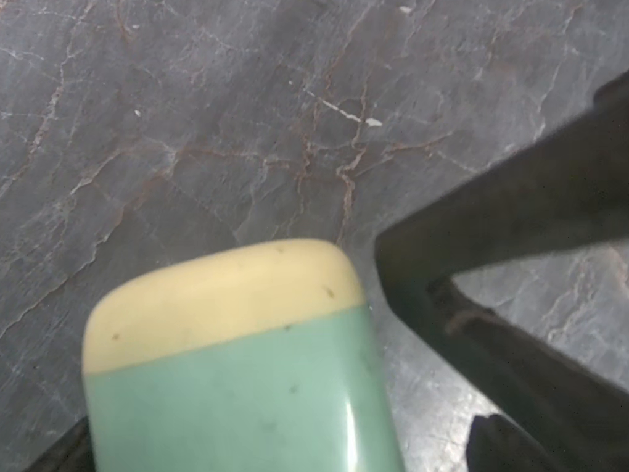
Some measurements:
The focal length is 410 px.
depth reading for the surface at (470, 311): 7cm
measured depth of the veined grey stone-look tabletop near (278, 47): 16cm
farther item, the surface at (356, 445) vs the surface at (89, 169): the surface at (89, 169)
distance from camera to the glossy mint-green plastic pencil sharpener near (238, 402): 7cm
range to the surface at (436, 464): 15cm
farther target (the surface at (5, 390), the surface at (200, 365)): the surface at (5, 390)
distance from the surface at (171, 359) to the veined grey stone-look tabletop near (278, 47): 13cm
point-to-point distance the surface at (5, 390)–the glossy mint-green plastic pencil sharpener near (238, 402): 12cm
